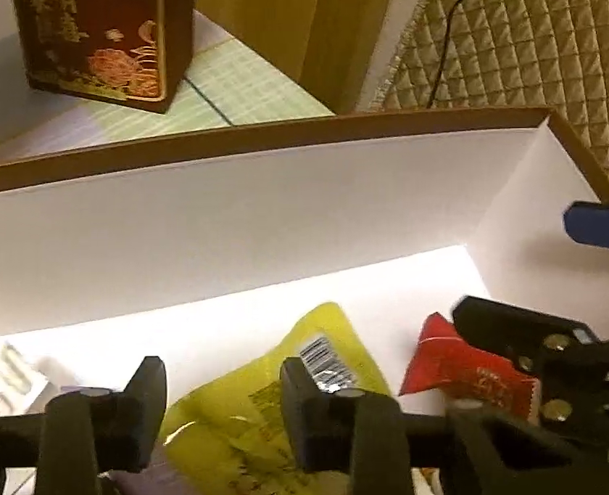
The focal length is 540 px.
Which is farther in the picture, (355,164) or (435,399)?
(435,399)

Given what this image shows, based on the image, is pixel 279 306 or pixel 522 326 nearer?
pixel 522 326

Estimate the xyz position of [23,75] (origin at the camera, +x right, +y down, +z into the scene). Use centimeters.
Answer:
(-20.4, -12.8, 34.5)

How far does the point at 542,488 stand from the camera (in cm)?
6.6

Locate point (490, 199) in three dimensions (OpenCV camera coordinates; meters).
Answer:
(0.107, -0.026, 0.295)

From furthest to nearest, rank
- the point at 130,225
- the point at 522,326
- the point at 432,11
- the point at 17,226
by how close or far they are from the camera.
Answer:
the point at 432,11, the point at 130,225, the point at 17,226, the point at 522,326

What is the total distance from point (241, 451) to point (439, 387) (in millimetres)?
104

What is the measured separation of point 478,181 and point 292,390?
191 mm

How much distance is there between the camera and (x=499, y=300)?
311mm

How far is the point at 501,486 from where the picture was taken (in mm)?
68

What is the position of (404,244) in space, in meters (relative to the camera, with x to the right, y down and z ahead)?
(0.057, -0.002, 0.302)

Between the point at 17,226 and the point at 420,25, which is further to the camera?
the point at 420,25

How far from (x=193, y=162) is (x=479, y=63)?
620mm

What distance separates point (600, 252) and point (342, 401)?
0.187 m

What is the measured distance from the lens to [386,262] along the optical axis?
31.4cm

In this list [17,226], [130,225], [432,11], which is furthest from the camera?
[432,11]

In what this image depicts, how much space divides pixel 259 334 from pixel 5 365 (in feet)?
0.421

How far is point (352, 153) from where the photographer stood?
217 mm

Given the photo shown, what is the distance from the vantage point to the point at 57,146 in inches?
12.50

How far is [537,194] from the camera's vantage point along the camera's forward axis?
0.265 meters

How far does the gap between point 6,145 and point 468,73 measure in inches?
24.14

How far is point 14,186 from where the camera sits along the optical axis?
0.165m

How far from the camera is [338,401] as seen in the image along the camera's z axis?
0.105 metres
